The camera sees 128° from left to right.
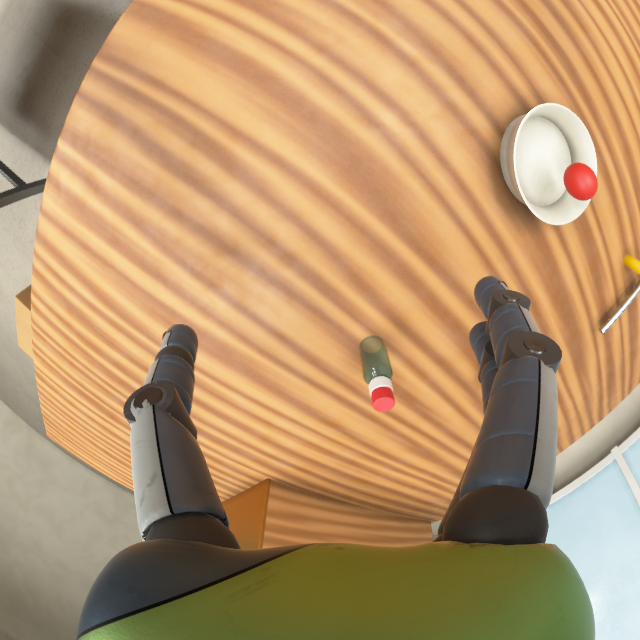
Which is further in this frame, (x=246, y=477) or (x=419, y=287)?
(x=246, y=477)

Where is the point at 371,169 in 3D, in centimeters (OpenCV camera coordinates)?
(5.6, -16.4, 28.1)

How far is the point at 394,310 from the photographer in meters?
0.376

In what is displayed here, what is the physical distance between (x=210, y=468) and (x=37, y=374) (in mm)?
545

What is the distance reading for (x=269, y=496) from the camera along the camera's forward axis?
1.964ft

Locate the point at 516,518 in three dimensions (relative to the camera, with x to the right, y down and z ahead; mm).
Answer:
(29, 30, 28)

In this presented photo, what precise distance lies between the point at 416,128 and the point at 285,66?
0.514 ft

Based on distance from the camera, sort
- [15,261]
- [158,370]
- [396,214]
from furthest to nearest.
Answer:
1. [15,261]
2. [396,214]
3. [158,370]

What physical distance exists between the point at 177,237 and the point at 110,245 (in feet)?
0.387

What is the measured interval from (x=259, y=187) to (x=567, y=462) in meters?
1.670

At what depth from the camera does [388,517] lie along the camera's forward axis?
2.534ft

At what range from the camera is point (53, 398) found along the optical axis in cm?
53.8

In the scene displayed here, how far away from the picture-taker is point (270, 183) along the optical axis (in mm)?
291

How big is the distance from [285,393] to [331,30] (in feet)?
1.673

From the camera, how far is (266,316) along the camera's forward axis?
15.11 inches

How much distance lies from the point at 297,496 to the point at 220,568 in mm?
752

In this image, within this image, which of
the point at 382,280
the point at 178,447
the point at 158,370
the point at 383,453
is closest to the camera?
the point at 178,447

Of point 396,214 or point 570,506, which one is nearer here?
point 396,214

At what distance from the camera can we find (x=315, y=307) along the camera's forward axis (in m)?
0.375

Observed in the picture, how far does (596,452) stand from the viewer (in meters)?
0.808

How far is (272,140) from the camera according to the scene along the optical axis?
0.265m

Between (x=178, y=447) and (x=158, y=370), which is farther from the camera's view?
(x=158, y=370)

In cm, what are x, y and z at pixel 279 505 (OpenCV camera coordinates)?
(-9.9, 45.2, 59.6)
